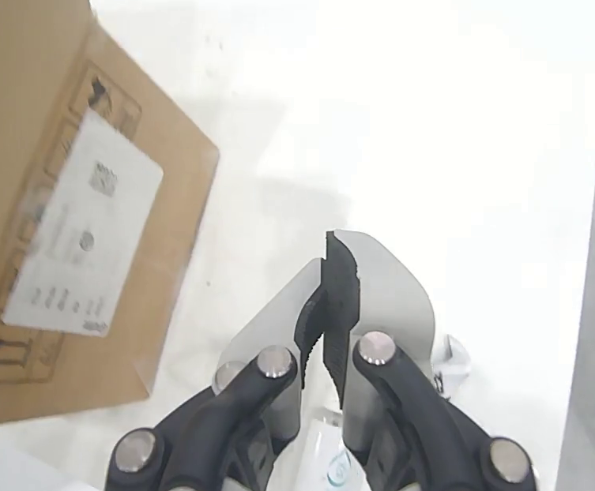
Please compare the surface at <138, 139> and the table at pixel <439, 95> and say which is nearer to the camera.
Looks like the surface at <138, 139>.
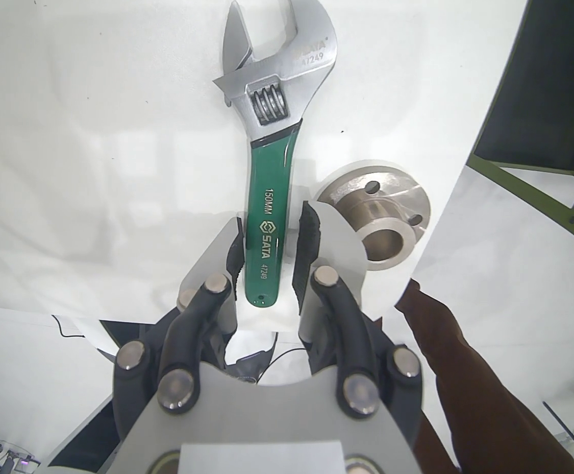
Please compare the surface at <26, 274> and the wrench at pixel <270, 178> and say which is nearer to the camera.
Looks like the wrench at pixel <270, 178>.
